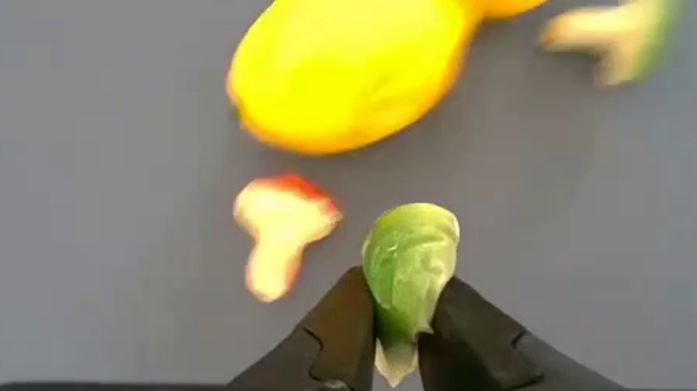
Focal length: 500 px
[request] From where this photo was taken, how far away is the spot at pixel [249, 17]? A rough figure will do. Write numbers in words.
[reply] eighteen centimetres
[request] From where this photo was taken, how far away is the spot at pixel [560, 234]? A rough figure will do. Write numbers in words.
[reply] seventeen centimetres
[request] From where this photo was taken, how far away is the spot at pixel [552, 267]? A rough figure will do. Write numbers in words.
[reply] seventeen centimetres
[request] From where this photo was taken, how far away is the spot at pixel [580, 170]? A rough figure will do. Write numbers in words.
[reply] seventeen centimetres
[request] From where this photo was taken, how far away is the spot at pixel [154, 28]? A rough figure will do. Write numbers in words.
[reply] eighteen centimetres
